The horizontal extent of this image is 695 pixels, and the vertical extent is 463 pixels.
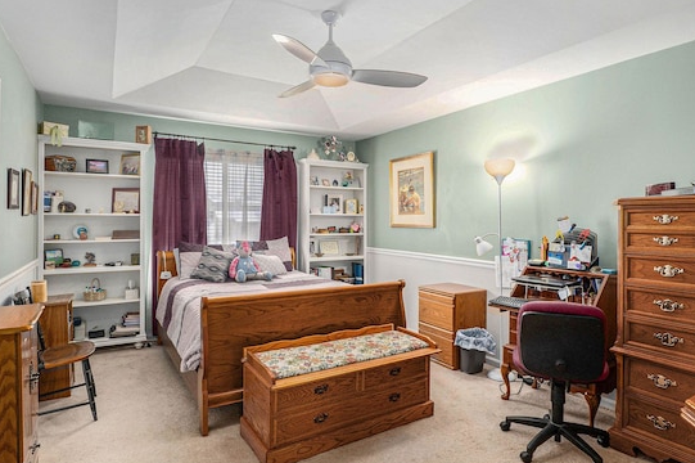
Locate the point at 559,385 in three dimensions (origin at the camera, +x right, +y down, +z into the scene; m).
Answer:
(1.30, 0.94, 2.59)

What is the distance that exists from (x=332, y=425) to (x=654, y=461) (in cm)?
187

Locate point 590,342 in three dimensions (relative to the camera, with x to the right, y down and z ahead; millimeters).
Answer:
(1350, 616, 2352)

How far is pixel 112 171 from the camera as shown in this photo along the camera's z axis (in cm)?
465

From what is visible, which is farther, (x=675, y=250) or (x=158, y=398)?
(x=158, y=398)

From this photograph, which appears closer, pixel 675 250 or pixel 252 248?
pixel 675 250

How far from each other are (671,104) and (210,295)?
3764 mm

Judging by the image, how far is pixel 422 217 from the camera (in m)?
5.04

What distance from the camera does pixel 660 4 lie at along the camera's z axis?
2324mm

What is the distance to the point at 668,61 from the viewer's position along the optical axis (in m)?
2.90

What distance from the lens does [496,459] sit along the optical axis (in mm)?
2478

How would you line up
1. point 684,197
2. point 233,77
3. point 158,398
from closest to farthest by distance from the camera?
point 684,197
point 158,398
point 233,77

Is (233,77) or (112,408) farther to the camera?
(233,77)

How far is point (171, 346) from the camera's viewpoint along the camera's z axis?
389 cm

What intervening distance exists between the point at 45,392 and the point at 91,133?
257cm

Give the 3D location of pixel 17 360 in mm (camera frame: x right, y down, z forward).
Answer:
(-978, 382, 1235)

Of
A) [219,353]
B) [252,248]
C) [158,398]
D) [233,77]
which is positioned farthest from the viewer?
[252,248]

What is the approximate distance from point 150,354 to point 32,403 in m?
2.99

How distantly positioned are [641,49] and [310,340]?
122 inches

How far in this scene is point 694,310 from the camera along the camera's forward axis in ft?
7.51

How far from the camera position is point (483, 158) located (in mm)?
4287

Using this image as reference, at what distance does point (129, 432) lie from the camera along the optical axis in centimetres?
274

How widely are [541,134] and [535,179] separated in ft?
1.32
